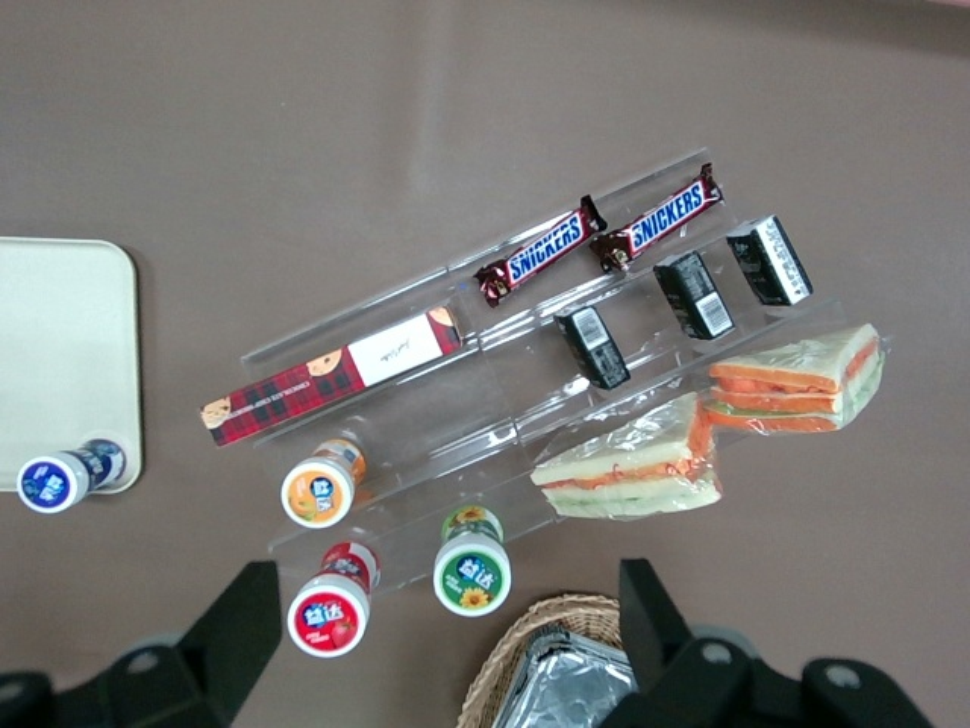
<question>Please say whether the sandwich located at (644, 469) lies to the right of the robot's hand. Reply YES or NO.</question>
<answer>YES.</answer>
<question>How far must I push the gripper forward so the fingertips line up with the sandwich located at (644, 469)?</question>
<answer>24.6 cm.</answer>
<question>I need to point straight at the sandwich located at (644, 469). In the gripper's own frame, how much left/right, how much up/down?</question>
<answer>11.5 cm right, 5.1 cm down.</answer>
